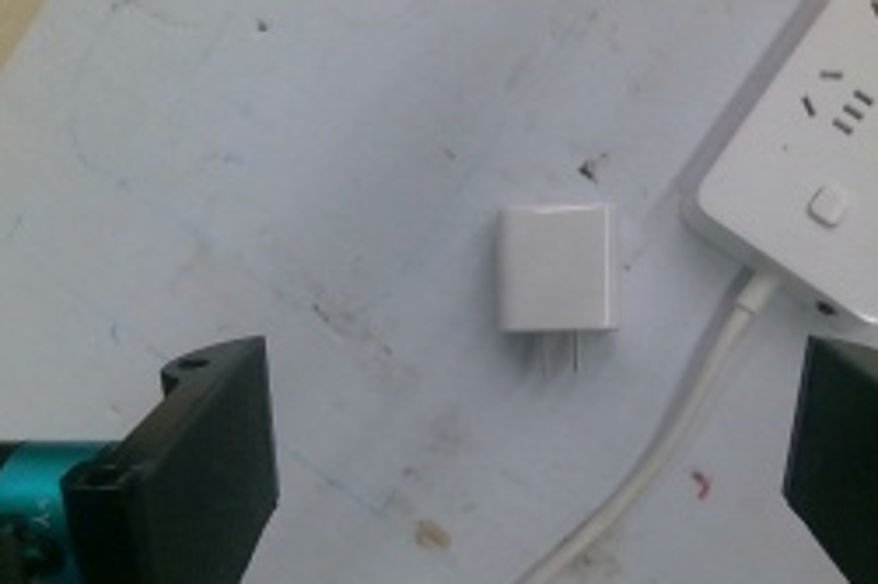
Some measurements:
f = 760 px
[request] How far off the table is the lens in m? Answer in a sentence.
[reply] It's 0.316m up.
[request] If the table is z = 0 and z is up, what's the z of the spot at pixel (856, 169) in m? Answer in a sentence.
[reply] Its height is 0.030m.
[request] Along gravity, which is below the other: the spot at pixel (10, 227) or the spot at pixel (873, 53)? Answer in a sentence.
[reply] The spot at pixel (10, 227) is lower.
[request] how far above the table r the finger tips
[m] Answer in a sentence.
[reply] The tips are 0.202m up.
